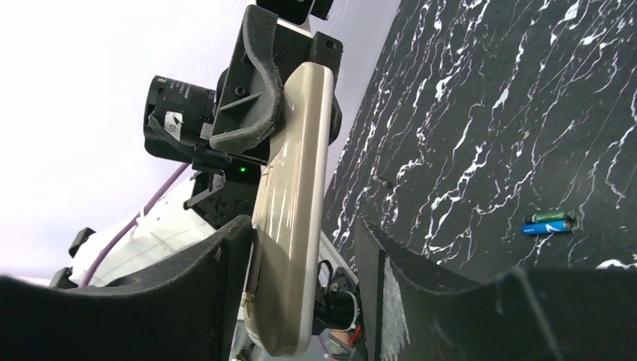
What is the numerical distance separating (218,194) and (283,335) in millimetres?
227

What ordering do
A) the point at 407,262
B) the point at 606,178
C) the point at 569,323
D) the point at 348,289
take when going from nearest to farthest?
the point at 569,323 < the point at 407,262 < the point at 606,178 < the point at 348,289

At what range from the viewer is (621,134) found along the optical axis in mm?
291

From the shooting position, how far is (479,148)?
0.426 metres

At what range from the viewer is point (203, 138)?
0.286 m

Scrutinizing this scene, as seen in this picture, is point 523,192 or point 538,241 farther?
point 523,192

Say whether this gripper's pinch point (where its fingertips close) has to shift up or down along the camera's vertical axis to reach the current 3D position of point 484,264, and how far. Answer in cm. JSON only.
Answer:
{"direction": "down", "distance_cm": 7.6}

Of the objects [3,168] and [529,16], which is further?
[3,168]

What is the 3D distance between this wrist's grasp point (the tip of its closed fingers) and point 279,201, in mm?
18

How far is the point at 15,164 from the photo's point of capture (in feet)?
2.006

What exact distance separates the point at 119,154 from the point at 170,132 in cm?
47.3

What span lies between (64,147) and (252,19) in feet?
2.019

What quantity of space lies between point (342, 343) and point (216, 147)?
484 mm

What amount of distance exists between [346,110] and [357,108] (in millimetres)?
27

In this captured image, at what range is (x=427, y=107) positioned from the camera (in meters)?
0.545

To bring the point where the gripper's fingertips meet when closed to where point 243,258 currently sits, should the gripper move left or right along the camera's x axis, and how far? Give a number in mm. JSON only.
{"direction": "left", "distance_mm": 22}

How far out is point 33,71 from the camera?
57.7cm

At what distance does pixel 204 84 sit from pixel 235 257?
632mm

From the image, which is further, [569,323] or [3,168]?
[3,168]

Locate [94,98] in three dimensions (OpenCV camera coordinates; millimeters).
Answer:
(-430, -164, 616)

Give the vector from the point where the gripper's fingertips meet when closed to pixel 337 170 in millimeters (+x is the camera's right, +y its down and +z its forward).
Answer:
(52, -50, 634)

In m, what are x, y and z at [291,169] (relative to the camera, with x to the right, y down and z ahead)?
(-0.012, -0.006, 0.139)

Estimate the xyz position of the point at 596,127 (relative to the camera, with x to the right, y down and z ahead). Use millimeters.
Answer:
(267, -54, 309)

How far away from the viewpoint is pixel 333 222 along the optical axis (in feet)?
2.406

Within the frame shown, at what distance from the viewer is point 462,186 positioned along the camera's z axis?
437 millimetres

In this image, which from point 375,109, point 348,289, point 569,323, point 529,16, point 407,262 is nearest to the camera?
point 569,323

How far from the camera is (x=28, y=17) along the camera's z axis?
55.2cm
